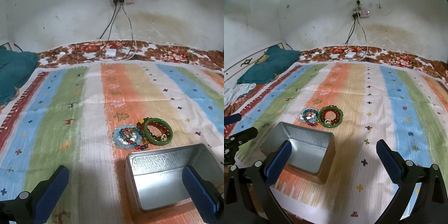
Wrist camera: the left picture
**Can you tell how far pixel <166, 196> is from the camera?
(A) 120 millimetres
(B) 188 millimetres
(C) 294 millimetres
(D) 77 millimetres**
(B)

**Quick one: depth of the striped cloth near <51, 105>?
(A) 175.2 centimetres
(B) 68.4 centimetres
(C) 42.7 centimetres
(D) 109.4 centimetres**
(C)

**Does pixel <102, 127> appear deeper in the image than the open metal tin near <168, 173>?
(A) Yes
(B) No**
(A)

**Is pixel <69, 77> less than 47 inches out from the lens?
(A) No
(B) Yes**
(B)

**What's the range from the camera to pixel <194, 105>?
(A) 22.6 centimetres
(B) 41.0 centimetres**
(B)

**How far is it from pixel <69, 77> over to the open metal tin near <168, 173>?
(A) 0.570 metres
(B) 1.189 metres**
(A)

